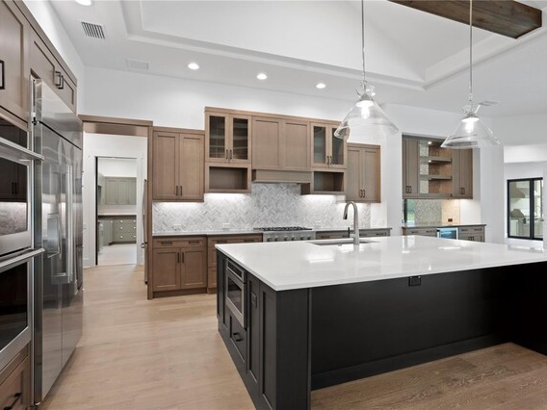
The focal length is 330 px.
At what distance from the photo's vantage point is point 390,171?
5833 millimetres

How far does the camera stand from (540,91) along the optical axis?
5142mm

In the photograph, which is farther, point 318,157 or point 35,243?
point 318,157

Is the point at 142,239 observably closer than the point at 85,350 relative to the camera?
No

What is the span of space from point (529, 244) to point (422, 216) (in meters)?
4.65

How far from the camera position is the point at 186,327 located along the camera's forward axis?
3445 mm

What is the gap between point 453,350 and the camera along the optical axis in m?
2.67

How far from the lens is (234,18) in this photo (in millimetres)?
4004

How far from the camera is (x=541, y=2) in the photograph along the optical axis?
3357 millimetres

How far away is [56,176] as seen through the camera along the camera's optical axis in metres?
2.23

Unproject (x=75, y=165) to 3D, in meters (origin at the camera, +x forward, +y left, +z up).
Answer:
(2.70, 1.59, 0.32)

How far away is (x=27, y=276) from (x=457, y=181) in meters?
6.89

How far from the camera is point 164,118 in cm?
487

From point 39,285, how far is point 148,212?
2.58 metres

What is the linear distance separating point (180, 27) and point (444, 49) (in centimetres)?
361

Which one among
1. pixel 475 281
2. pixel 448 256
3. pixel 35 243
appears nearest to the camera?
pixel 35 243

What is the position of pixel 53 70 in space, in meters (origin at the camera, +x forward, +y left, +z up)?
(2.63, 1.72, 1.05)

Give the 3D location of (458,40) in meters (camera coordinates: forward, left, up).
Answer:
(4.42, -2.53, 2.24)

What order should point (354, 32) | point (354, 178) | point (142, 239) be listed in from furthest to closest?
1. point (142, 239)
2. point (354, 178)
3. point (354, 32)

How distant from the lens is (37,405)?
2.00 meters

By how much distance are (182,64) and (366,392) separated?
4.25 metres

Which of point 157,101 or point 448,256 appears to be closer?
point 448,256

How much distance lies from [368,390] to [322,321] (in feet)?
1.83
